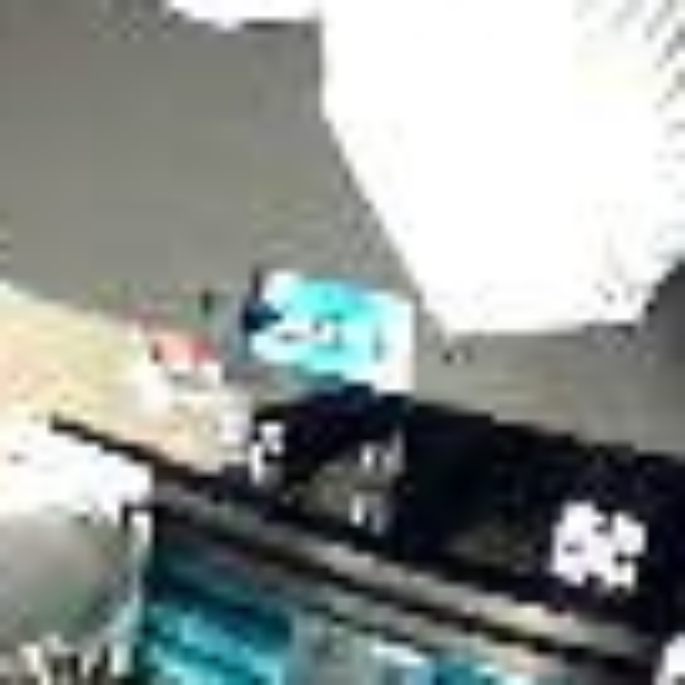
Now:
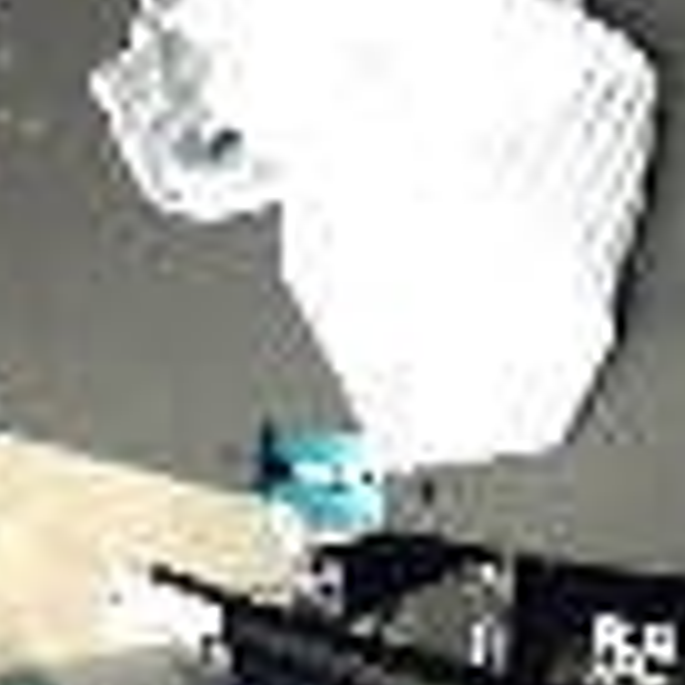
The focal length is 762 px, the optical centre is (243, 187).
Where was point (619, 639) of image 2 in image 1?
[589, 529]
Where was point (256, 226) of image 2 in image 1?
[286, 40]
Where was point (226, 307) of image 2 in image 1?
[229, 129]
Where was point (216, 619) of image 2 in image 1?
[142, 484]
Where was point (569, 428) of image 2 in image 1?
[648, 306]
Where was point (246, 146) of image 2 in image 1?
out of view
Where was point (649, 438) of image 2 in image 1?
out of view
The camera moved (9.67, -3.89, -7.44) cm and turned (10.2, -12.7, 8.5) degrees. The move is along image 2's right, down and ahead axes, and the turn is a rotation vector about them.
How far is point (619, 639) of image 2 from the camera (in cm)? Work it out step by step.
In image 1: (589, 529)
Lens distortion: too large to triangulate
Depth by eye ≈ 38.4 cm
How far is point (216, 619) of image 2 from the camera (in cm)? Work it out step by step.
In image 1: (142, 484)
Lens distortion: too large to triangulate
Depth by eye ≈ 52.9 cm
